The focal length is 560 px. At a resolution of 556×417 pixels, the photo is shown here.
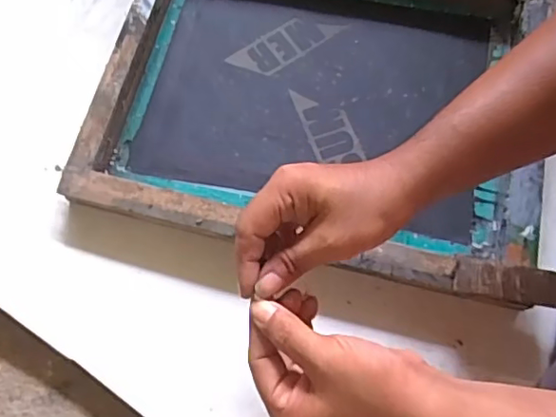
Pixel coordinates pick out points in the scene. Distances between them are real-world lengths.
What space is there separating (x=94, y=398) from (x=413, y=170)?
0.370 m

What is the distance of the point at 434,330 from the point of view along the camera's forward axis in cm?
54.6

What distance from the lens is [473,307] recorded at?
54.7 cm

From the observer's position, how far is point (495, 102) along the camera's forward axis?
0.396 m

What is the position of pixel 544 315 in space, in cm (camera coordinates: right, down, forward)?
(23.8, 9.0, 53.9)

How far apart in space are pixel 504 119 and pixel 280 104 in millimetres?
265

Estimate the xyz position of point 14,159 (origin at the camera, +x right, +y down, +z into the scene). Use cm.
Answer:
(-29.2, -5.8, 60.6)

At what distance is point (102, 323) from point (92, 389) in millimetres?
59

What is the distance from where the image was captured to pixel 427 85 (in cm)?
59.1

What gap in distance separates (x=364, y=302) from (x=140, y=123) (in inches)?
11.69

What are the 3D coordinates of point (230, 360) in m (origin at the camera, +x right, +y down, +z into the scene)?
(-0.046, 0.134, 0.546)

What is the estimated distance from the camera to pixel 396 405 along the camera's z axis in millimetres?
365

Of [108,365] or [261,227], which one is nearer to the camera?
[261,227]

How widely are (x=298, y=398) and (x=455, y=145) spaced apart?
198 mm

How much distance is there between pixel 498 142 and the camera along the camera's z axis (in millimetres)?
406

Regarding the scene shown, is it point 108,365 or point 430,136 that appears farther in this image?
point 108,365

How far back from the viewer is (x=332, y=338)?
37.7 centimetres

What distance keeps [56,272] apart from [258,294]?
269mm

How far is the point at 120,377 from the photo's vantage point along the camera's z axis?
549mm

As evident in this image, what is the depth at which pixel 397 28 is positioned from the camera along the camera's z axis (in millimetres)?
616
